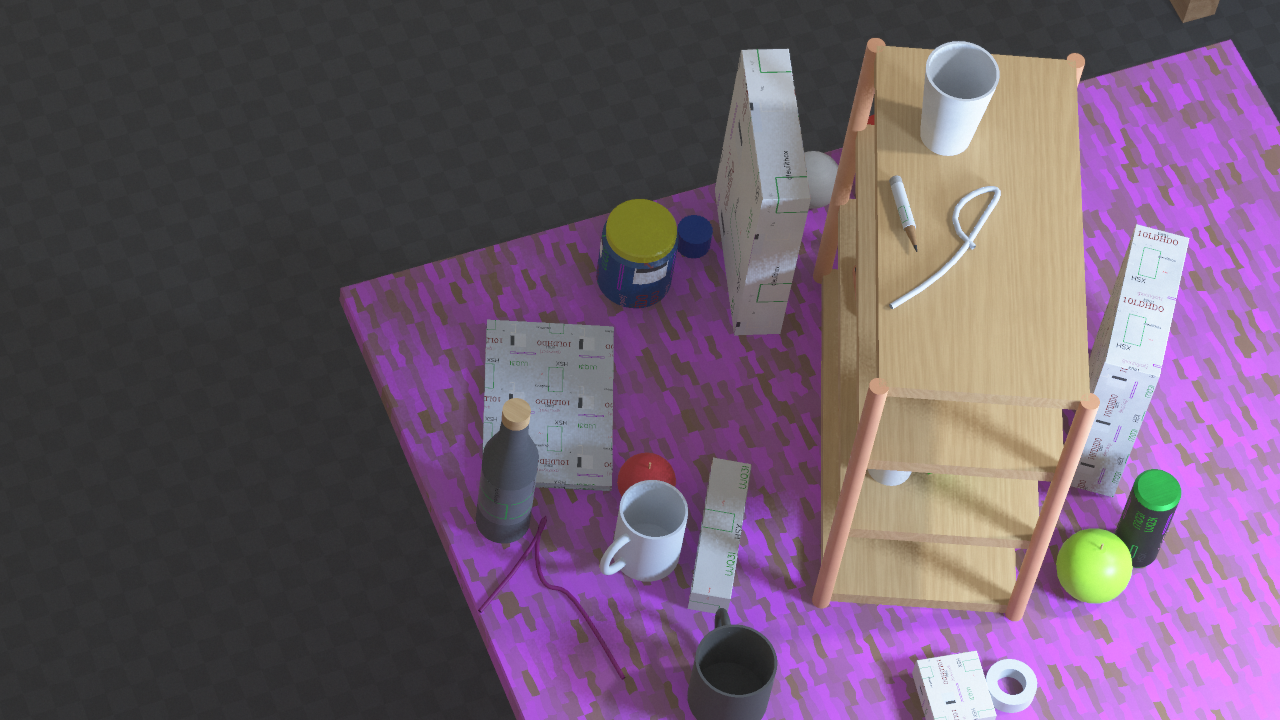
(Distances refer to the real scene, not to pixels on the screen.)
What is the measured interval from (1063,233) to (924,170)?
0.159 m

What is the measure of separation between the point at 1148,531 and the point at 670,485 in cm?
52.6

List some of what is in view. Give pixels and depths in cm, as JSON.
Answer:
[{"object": "box", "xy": [762, 191], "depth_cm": 427.1}, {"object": "bottle", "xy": [508, 477], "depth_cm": 420.3}]

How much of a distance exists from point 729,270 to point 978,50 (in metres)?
0.568

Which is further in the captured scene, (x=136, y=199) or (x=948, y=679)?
(x=136, y=199)

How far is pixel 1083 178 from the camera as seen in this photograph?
15.286 feet

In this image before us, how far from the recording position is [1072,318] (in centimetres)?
401.1

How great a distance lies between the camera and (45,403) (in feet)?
16.760

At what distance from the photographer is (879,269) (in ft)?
13.194

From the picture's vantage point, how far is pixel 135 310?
519.7 centimetres

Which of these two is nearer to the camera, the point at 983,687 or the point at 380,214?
the point at 983,687

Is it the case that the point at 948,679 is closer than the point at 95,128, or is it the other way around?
the point at 948,679

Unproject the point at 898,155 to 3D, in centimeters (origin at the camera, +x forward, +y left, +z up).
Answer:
(410.1, -26.9, 21.3)

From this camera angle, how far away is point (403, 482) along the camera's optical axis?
5.095 meters

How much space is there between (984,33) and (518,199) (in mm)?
732

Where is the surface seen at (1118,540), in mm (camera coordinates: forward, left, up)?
(4316, -524, -198)

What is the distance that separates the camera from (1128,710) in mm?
4282

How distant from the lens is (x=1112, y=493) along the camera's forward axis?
441.9 cm
